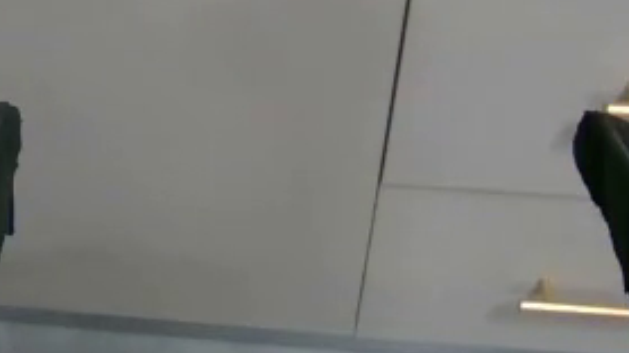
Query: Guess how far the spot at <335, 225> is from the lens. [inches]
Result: Around 21.7 in.
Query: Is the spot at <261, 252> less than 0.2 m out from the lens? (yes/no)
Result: No.
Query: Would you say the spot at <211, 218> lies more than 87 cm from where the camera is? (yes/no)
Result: No.
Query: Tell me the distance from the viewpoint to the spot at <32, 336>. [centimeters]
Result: That's 75.2 cm.
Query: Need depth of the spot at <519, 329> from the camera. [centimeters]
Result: About 63.4 cm from the camera.
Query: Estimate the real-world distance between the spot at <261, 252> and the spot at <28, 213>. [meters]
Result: The distance is about 0.183 m.
